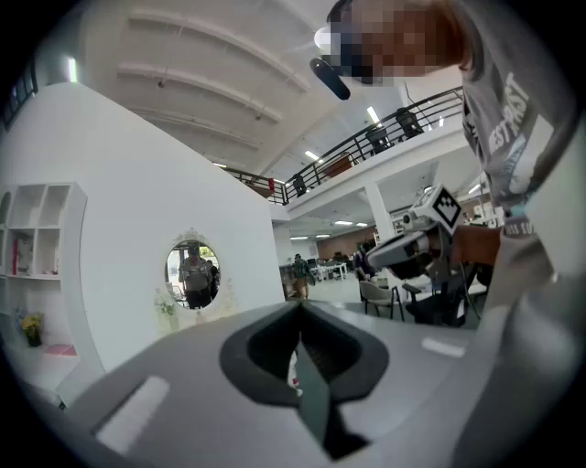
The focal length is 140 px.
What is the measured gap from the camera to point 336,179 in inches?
109.79

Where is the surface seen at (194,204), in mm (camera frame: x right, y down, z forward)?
(-938, -306, 1104)

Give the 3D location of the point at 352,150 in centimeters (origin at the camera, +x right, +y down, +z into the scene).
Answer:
(131.5, -199.6, 273.9)

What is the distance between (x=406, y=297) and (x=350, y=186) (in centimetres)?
249.4

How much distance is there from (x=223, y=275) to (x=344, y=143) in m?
3.332

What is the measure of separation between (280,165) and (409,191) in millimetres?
4309

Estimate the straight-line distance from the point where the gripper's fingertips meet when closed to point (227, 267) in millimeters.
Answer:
1295

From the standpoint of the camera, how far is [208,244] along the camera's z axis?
3.702 ft

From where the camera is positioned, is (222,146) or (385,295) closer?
(385,295)

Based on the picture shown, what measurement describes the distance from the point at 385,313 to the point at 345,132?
16.263ft

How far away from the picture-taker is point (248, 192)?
1585mm

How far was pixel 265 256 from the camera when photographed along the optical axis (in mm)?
1568

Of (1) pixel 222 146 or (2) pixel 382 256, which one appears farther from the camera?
(1) pixel 222 146

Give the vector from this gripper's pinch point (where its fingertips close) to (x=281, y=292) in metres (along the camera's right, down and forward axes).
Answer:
(-0.179, 0.632, 1.507)

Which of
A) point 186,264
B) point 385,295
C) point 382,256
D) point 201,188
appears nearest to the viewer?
point 382,256

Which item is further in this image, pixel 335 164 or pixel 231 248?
pixel 335 164

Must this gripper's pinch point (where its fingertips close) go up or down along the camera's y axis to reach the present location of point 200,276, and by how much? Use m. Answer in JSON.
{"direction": "down", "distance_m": 0.291}

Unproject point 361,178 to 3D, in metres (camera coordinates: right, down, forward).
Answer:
(1.298, -1.160, 2.472)

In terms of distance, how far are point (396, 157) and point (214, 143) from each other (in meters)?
5.419

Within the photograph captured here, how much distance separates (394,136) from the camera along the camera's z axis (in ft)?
7.367

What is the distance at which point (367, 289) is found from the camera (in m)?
1.632

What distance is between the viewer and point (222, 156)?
4622 millimetres

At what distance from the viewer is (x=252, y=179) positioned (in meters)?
3.798

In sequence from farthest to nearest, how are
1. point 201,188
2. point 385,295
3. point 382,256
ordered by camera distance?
point 385,295 → point 201,188 → point 382,256

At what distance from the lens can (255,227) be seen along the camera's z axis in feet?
5.110

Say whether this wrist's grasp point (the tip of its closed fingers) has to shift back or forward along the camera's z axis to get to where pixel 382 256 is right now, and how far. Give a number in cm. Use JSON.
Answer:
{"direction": "forward", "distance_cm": 10.0}

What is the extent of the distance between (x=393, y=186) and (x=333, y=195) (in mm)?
1397
